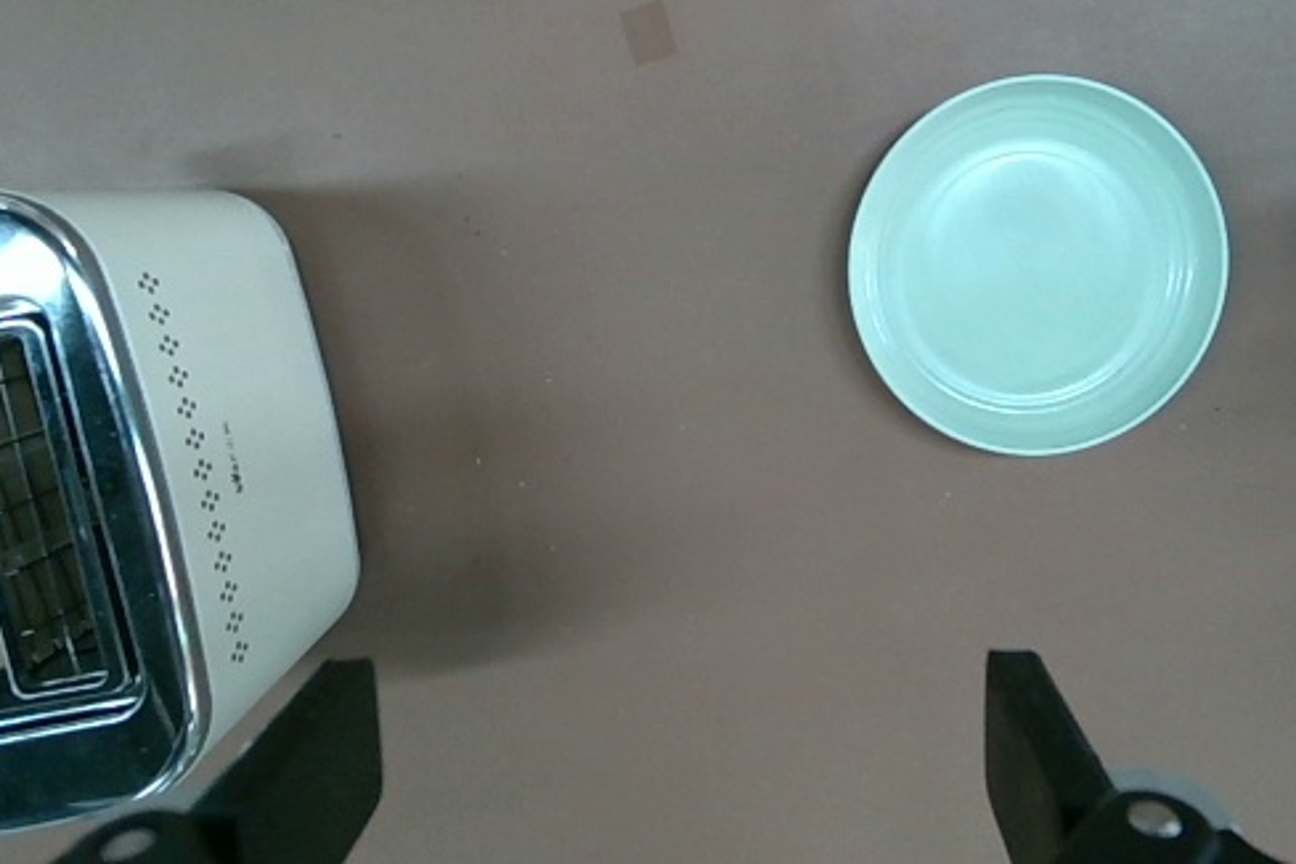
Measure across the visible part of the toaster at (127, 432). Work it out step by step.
True span ≈ 24.1 cm
Opposite edges: (127, 194), (127, 799)
Span in the image = 799 − 194 = 605 px
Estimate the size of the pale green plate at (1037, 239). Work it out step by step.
True span ≈ 19.7 cm
Opposite edges: (904, 399), (1172, 131)
Span in the image = √((1172 − 904)² + (399 − 131)²) = 379 px
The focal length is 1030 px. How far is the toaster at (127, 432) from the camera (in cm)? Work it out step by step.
Depth = focal length × true span ÷ span in the image = 1030 × 24.1 ÷ 605 = 41.0 cm
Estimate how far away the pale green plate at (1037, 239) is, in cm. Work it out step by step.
Depth = focal length × true span ÷ span in the image = 1030 × 19.7 ÷ 379 = 53.5 cm
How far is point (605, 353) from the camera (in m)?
0.561
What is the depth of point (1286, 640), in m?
0.576
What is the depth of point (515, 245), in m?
0.556
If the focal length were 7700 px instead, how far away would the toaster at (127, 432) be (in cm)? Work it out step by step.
Depth = focal length × true span ÷ span in the image = 7700 × 24.1 ÷ 605 = 306.7 cm
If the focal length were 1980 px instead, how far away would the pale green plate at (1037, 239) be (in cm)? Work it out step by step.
Depth = focal length × true span ÷ span in the image = 1980 × 19.7 ÷ 379 = 102.9 cm
